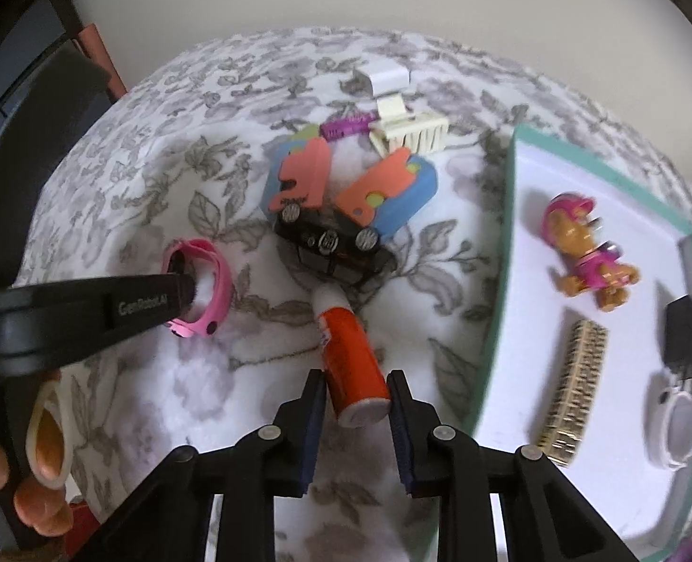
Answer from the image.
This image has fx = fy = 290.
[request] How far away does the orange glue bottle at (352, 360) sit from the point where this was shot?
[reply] Roughly 10.8 cm from the viewpoint.
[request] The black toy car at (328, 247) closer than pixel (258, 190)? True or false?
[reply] True
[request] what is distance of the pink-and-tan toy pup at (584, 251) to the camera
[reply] Roughly 12.7 cm from the viewpoint.
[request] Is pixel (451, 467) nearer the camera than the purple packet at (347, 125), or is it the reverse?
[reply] Pretty sure it's pixel (451, 467).
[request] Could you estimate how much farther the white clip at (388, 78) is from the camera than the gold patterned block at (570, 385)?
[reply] 11.7 cm, approximately.
